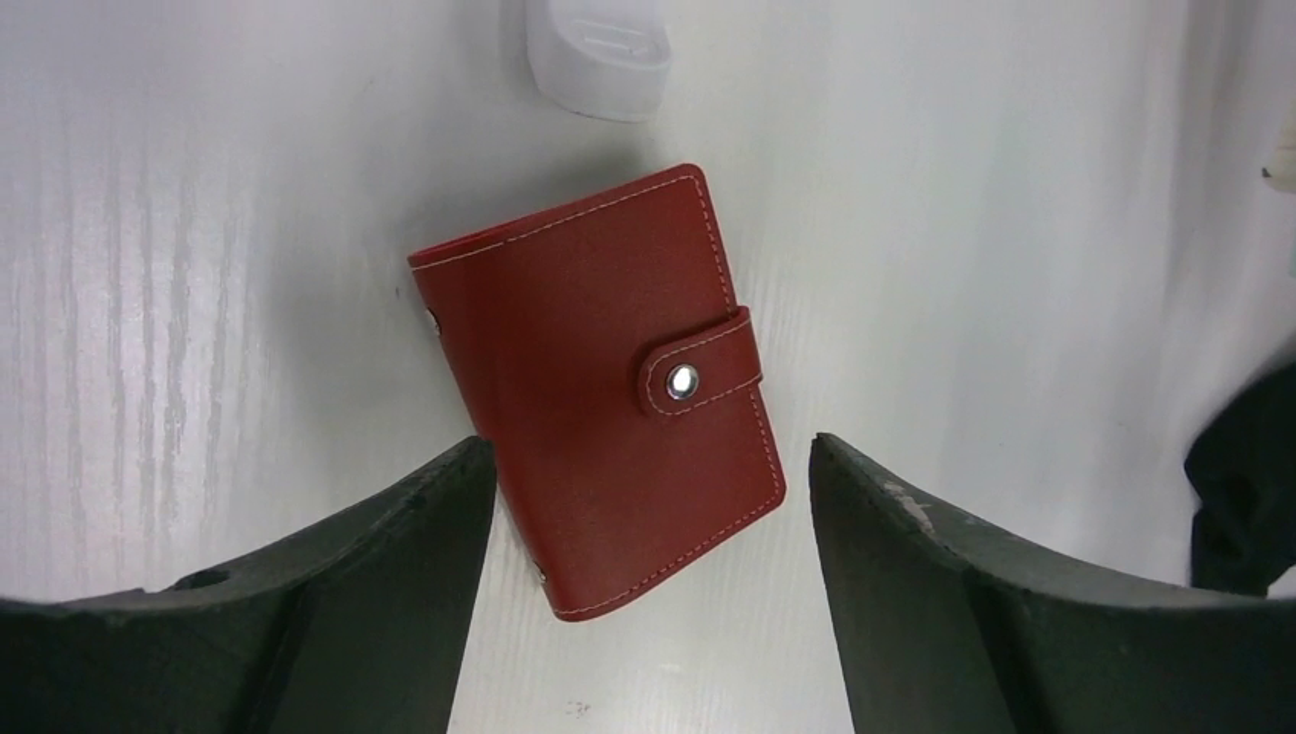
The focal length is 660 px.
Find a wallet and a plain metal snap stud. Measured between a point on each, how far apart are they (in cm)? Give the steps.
Wallet: at (592, 320), depth ~ 16.2 cm
Plain metal snap stud: at (682, 381), depth ~ 17.3 cm
Difference in the image plane ~ 2.7 cm
Depth difference = 17.3 - 16.2 = 1.1 cm
Distance = sqrt(difference in the image plane**2 + depth difference**2) = sqrt(2.7**2 + 1.1**2) = 2.9 cm
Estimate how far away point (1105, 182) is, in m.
0.27
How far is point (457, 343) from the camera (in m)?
0.15
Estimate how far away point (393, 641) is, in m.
0.09
